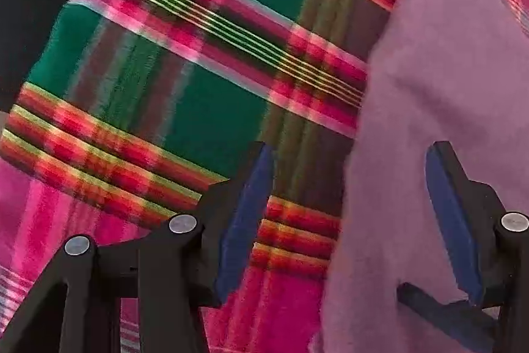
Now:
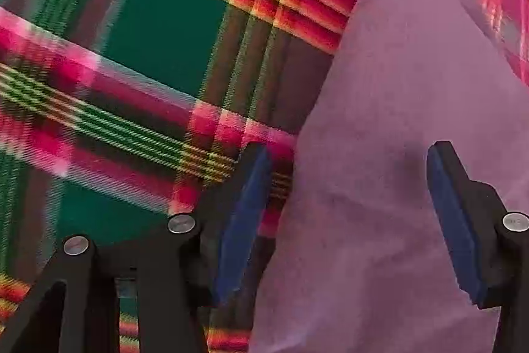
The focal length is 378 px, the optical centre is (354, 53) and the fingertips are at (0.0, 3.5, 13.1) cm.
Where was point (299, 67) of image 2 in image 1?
[366, 13]
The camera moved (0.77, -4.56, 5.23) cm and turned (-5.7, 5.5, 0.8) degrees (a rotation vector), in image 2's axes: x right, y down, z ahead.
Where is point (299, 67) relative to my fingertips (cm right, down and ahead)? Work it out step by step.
In image 1: (366, 13)
Lens distortion: small
With the camera's turn undone = (366, 13) rotated by (5.7, -5.5, -0.8) degrees = (329, -26)
Disparity in y = -26 - 67 = -93 px
Pixels from centre = -26 - 53 = -79 px
Depth = (focal length * move down - pixels from centre * move ahead) / disparity = (378 * (-4.56) - (-79) * 5.23) / (-93) = (-1723.68 - (-413.17)) / (-93) = -1310.51 / (-93) = 14.1 cm
Right of the camera = (x - centre x) * depth / focal length = (299 - 354) * 14.1 / 378 = -2.1 cm
Down from the camera = (y - centre y) * depth / focal length = (67 - 53) * 14.1 / 378 = 0.5 cm
From the fingertips = (right, down, depth) - fingertips = (-2.1, 0.5, 14.1) - (0.0, 3.5, 13.1) = (-2.1, -3.0, 1.0) cm
Between the fingers? no
